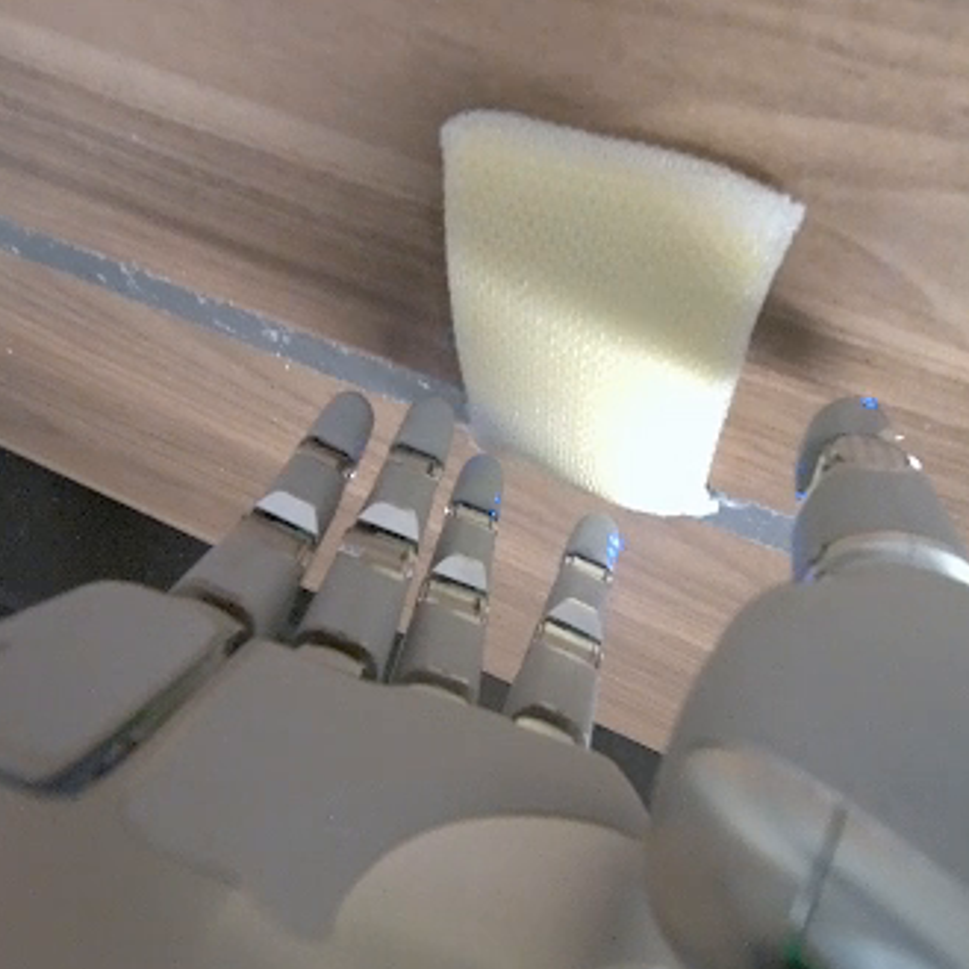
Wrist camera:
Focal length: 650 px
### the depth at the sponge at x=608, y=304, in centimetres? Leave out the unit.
14.4

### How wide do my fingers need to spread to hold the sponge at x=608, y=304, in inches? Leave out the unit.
2.8

